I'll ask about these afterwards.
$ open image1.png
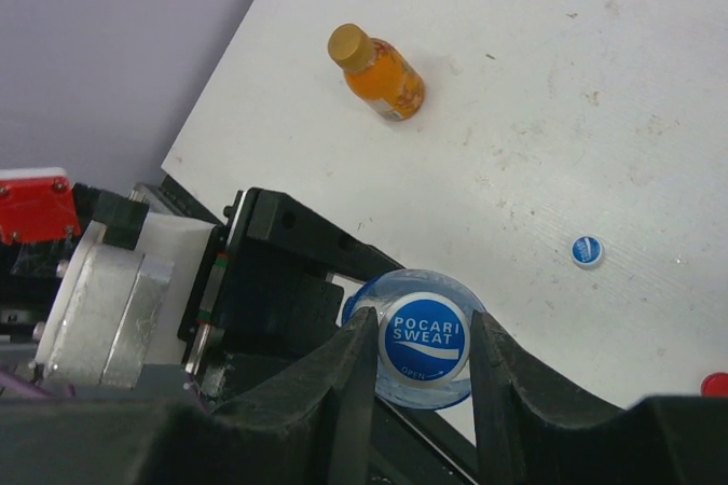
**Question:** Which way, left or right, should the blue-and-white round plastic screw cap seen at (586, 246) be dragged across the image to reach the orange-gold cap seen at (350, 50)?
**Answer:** left

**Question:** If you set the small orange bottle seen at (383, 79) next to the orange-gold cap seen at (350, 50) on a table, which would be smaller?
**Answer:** orange-gold cap

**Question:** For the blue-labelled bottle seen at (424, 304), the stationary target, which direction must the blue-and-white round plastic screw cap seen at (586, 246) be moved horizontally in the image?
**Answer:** left

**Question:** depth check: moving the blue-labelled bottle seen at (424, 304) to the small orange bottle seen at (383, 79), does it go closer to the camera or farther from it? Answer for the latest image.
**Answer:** farther

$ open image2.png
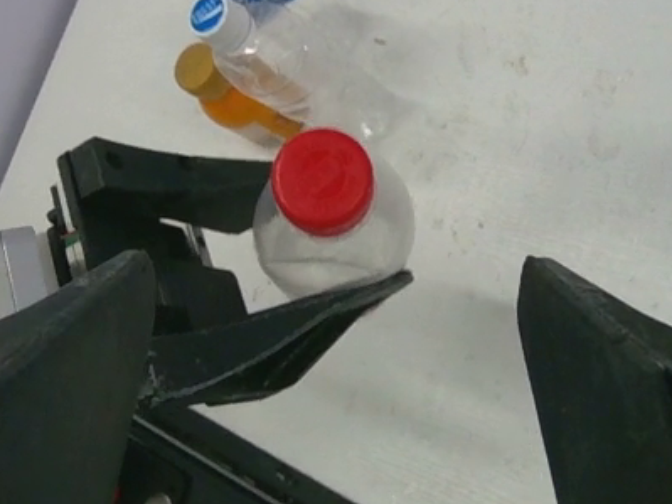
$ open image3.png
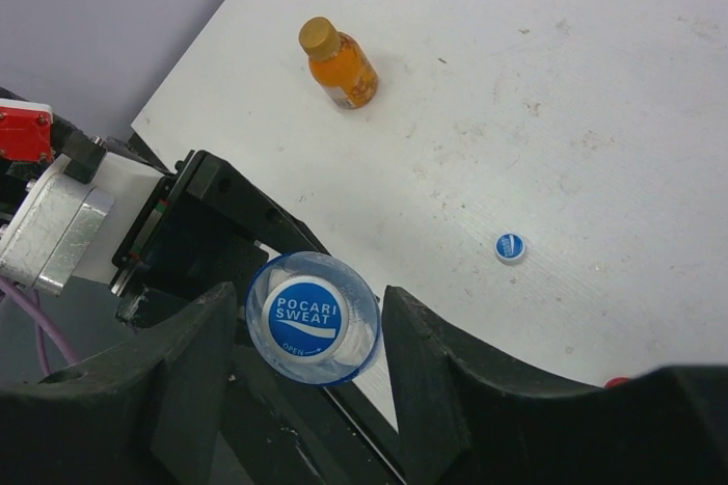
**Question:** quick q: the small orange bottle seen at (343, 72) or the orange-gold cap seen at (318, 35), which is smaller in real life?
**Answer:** orange-gold cap

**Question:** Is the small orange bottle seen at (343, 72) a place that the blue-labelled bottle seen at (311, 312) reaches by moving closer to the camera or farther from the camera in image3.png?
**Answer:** farther

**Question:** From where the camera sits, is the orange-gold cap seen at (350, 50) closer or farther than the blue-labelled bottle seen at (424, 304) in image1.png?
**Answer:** farther

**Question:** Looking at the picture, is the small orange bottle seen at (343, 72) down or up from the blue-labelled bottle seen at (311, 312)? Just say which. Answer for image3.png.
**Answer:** up

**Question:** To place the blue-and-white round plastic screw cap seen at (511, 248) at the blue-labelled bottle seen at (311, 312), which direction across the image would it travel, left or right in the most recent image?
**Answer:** left

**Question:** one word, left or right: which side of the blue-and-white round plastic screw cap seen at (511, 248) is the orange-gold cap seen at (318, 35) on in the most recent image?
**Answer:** left

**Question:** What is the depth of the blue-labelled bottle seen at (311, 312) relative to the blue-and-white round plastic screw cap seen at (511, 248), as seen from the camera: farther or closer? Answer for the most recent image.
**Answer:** closer

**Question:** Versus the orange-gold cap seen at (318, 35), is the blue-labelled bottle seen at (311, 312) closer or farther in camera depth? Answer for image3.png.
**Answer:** closer

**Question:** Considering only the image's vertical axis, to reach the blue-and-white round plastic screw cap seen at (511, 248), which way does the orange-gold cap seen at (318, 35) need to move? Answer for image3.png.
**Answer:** down

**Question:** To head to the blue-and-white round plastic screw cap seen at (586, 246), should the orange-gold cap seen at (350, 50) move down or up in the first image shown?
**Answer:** down

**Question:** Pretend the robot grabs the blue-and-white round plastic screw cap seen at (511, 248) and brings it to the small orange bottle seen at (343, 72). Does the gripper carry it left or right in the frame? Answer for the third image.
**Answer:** left

